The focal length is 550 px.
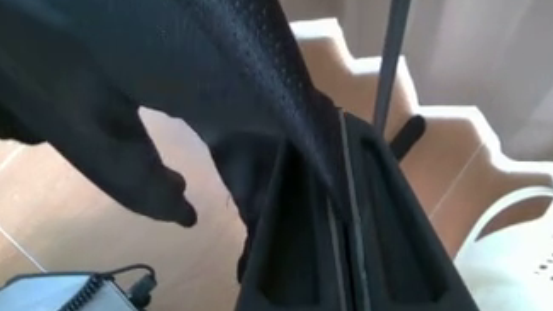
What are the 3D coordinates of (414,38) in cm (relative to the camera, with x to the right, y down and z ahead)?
(26.4, -22.3, 103.4)

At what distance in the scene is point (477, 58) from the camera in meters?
0.98

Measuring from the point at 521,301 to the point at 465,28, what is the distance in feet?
1.67

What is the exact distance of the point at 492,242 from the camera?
829 mm

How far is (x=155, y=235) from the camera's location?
1.15 m

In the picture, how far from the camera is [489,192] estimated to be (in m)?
1.10

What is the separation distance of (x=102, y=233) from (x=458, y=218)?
2.400 feet

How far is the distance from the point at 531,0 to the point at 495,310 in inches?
21.60

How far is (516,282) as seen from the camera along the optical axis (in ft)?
3.22

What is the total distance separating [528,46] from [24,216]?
1.04m

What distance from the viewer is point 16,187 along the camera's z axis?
3.975 feet

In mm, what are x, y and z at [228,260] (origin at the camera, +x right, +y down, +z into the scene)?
(-94, 214, 1116)

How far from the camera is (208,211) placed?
1.16 m

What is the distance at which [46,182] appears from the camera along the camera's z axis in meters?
1.21

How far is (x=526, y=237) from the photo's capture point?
0.86 m

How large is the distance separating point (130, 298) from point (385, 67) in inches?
20.89

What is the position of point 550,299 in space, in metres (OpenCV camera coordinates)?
(0.499, 0.263, 0.974)
